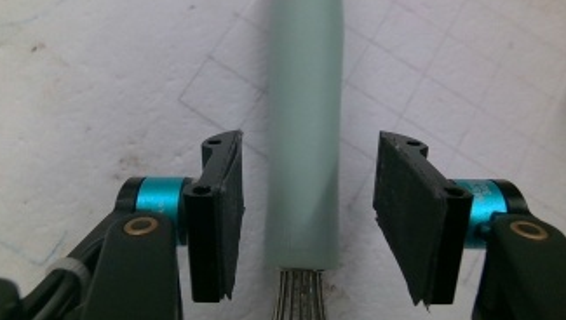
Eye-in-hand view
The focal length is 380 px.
Question: Give me the depth of the spot at (298, 61). Reply in plain English.
Answer: That's 0.118 m.

Question: What's the depth to the spot at (74, 308)? Reply in plain English.
Answer: Looks like 0.062 m.

Question: How far does the spot at (561, 11) sit from the spot at (441, 235)? Reply in plain English.
Answer: It comes to 0.137 m.

Question: Is the spot at (561, 11) at less than 0.3 m from the camera?
Answer: Yep.

Question: I want to know how far the spot at (469, 230) is from the camera. Reply in plain English.
Answer: Depth: 0.077 m.

